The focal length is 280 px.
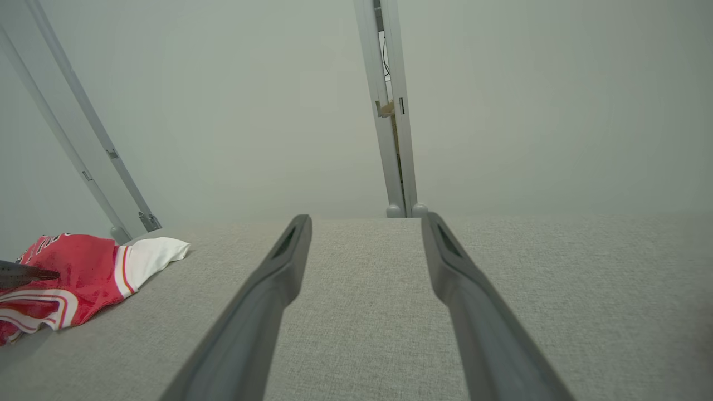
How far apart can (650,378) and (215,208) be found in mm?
1036

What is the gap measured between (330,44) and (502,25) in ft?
1.105

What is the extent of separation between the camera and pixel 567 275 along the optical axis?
24.8 cm

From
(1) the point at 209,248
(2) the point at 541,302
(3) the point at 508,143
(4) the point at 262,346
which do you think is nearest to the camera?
(4) the point at 262,346

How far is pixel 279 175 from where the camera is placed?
0.792 meters

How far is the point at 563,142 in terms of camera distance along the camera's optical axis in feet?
1.765

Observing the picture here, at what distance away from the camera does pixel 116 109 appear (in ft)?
2.863

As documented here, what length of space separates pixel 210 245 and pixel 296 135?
1.239ft

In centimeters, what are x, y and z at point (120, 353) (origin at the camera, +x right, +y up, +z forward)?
(-23.8, -15.7, 26.6)

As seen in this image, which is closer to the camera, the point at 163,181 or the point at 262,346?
the point at 262,346

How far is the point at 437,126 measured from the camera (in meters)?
0.600

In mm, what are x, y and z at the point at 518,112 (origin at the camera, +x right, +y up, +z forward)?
(325, 172, 538)

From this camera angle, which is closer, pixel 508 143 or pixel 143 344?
pixel 143 344

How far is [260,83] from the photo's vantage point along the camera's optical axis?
678 millimetres

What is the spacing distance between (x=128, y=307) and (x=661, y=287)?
55.7 cm

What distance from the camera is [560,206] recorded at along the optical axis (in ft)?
1.946

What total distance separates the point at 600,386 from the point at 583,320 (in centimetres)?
5.3

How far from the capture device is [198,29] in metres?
0.660

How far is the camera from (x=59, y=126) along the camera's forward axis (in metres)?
0.838

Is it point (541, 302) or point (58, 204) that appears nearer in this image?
point (541, 302)

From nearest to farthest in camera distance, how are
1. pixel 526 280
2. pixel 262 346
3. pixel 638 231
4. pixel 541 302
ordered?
pixel 262 346 < pixel 541 302 < pixel 526 280 < pixel 638 231

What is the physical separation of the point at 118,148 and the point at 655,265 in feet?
4.462

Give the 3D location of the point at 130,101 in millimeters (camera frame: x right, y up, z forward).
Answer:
(-708, 306, 836)
